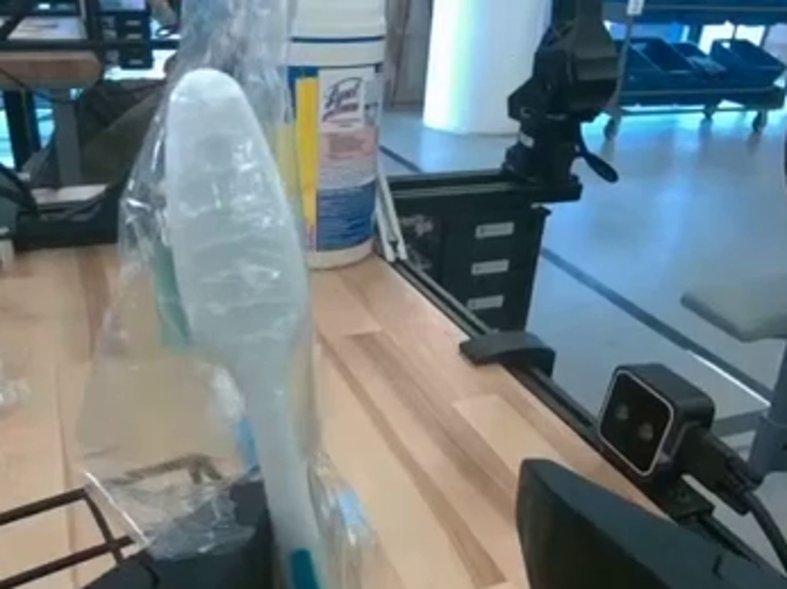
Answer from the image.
Is the toothbrush near (239, 271) positioned to the left or right of the gripper in this frame? Format: JSON
=> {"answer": "left"}
State the up/down offset of the toothbrush near (239, 271) from the gripper's pointing line in the end effector's frame. Give it in centimeters. Format: JSON Count down as positive.
=> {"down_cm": -3.5}
